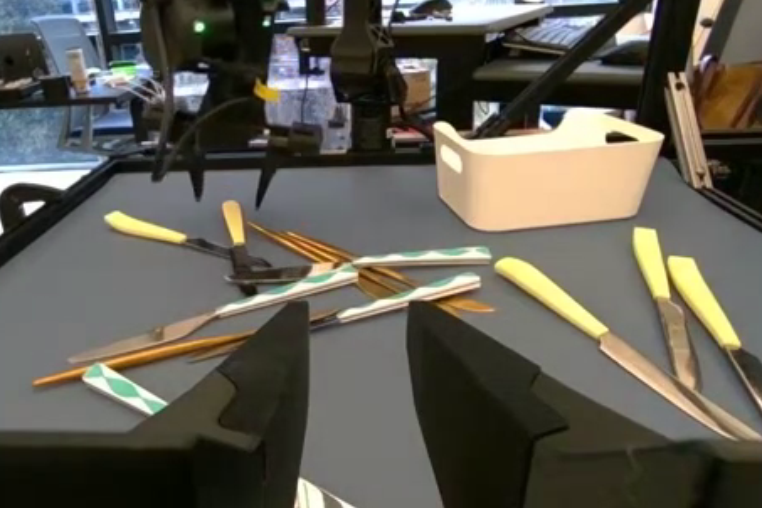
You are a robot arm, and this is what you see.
(1) Am I, at my fingertips, closer than 50 centimetres to the green-and-white diamond-patterned handle seen at [318, 283]? Answer yes or no.
Solution: Yes
(2) How far am I from the gold knife seen at [515, 271], measured at the fingertips? A rough figure will do. Don't use digits.
Solution: Thirty-six centimetres
(3) Along the direction of approach, how far does the yellow-handled knife seen at [695, 291] lie ahead of the tips? A rough figure will do. Don't use digits.
Solution: Twenty-six centimetres
(4) Give the horizontal offset in the image from the fingertips to the yellow-handled knife seen at [695, 291]. A rough figure will do. Don't use digits.
Solution: Right twenty-seven centimetres
